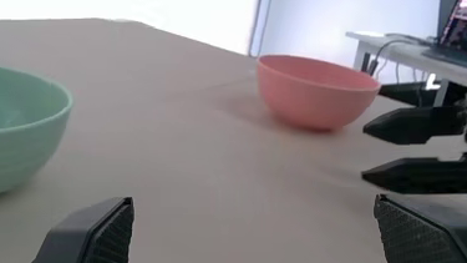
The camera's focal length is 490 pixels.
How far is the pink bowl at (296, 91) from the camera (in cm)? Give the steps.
Physical span ≈ 11.2 cm
Opposite edges: (258, 83), (367, 106)
Span in the image = √((367 - 258)² + (106 - 83)²) = 111 px
Distance from the camera = focal length × physical span / span in the image = 490 × 11.2 / 111 = 49.4 cm
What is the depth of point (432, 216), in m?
0.083
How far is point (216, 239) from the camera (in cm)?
29.3
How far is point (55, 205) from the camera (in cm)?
30.0
